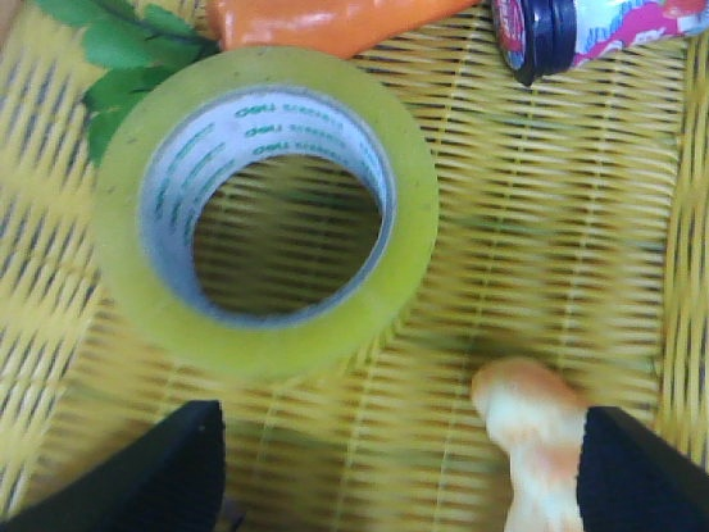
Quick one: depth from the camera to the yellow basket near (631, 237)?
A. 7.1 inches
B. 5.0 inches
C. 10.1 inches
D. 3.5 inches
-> C
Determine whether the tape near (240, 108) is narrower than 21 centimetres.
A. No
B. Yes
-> B
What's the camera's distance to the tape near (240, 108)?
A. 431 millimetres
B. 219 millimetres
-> B
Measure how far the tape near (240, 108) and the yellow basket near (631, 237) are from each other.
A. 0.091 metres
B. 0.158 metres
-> B
